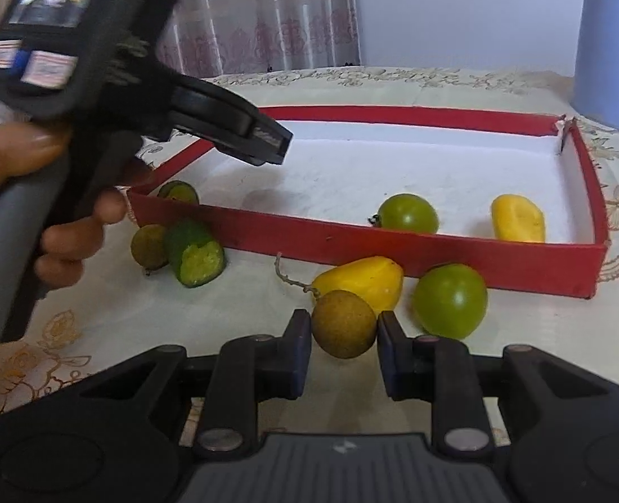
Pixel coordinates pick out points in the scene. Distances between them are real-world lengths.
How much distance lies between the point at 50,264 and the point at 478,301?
0.600 feet

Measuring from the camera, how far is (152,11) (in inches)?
4.72

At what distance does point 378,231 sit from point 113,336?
15.6 centimetres

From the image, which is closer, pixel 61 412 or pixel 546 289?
pixel 61 412

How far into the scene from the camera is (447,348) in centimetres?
9.1

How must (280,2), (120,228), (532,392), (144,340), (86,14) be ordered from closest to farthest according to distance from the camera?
(532,392), (86,14), (144,340), (120,228), (280,2)

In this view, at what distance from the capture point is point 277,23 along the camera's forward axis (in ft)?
3.81

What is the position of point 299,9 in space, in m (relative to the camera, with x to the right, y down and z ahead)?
(-0.045, -0.769, 1.186)

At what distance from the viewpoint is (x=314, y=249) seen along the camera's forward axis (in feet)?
0.77

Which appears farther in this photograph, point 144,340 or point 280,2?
point 280,2

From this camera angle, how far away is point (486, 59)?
1073mm

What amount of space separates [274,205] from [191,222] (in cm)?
7.6

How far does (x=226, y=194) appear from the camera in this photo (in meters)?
0.33

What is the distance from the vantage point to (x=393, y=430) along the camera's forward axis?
151mm

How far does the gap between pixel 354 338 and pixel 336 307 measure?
0.040ft

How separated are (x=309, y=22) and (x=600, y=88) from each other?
1084 mm

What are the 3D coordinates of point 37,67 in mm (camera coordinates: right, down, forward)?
(-95, -60, 112)

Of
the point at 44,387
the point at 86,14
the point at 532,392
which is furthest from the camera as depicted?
the point at 44,387

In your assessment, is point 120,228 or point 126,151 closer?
point 126,151

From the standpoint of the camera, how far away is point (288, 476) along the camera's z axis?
0.05 m

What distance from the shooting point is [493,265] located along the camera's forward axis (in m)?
0.19

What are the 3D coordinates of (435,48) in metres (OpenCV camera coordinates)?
(0.387, -0.632, 1.156)

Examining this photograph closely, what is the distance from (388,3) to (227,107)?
128.3 cm
